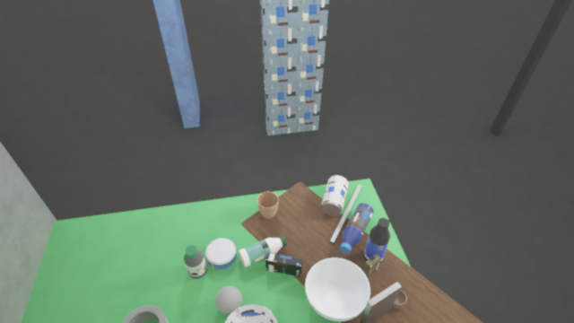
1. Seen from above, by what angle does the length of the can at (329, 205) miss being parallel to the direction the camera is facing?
~16 degrees
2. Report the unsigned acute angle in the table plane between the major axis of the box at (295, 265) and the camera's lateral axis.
~11 degrees
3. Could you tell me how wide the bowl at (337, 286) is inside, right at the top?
~15.7 centimetres
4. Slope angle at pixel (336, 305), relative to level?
~0 degrees
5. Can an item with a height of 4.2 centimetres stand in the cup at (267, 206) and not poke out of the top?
yes
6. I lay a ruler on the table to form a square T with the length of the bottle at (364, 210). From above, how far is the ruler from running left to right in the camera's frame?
~29 degrees
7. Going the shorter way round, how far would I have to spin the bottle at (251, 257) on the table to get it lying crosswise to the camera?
~27 degrees
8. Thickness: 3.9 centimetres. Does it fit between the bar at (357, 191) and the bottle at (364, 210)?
no
